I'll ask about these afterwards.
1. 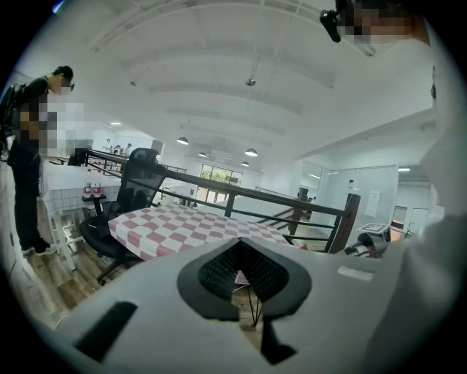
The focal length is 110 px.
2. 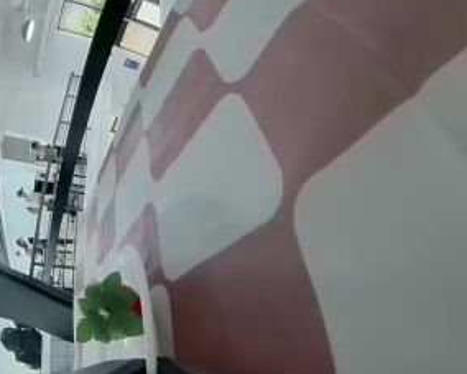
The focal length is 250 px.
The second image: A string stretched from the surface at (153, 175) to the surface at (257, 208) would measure 0.11 m.
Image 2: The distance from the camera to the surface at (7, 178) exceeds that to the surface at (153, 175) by 3.66 m.
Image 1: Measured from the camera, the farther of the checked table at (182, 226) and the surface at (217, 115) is the surface at (217, 115).
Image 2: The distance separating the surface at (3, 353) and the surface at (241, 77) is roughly 5.33 m.
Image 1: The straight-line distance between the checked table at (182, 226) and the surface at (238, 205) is 1.86 m.
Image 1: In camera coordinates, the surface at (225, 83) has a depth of 2.60 m.
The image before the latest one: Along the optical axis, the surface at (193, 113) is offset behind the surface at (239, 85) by 1.44 m.
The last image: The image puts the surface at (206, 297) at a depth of 0.11 m.
